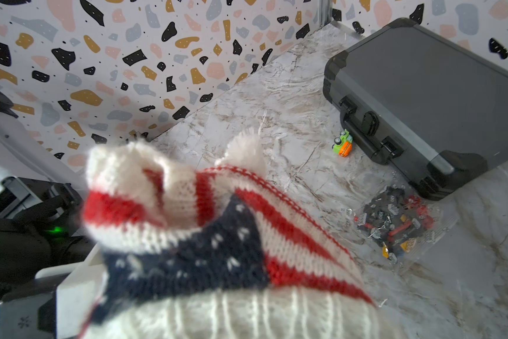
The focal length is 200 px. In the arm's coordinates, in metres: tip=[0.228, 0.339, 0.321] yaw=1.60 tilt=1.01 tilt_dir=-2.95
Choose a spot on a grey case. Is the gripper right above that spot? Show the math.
Grey case: at (438, 114)
Where the gripper would land: (297, 293)
Error right in the picture: about 0.262 m
Error up in the picture: about 0.237 m
Picture right, in the arm's axes = (cos(yaw), sin(yaw)) = (cos(1.60), sin(1.60)) = (-0.029, 1.000)
Picture up, in the arm's axes = (-sin(yaw), cos(yaw)) = (-1.000, -0.029)
Move = error right * picture right + error up * picture up = 0.262 * (-0.029, 1.000) + 0.237 * (-1.000, -0.029) = (-0.245, 0.255) m
Goal = tip + move = (0.228, 0.339) + (-0.245, 0.255) = (-0.017, 0.594) m
Length of the move = sqrt((-0.245)^2 + 0.255^2) = 0.354 m
Lined up (within 0.02 m)? 0.354 >= 0.02, so no
